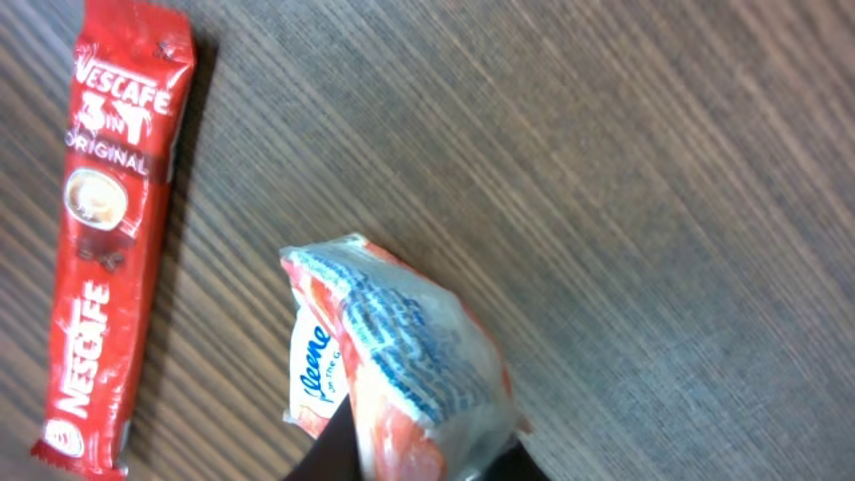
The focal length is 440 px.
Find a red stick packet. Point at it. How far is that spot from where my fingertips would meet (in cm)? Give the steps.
Where the fingertips would meet: at (422, 398), depth ≈ 9.5 cm
Red stick packet: at (135, 58), depth ≈ 10.8 cm
Ahead = object depth - fingertip depth = 10.8 - 9.5 = 1.3 cm
Right of the fingertips ≈ -7.2 cm
Down from the fingertips ≈ -8.1 cm
Straight-line distance = sqrt(ahead^2 + right^2 + down^2) = sqrt(1.3^2 + (-7.2)^2 + (-8.1)^2) = 10.9 cm
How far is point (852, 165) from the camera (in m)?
0.100
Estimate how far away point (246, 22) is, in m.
0.109
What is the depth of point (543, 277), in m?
0.117
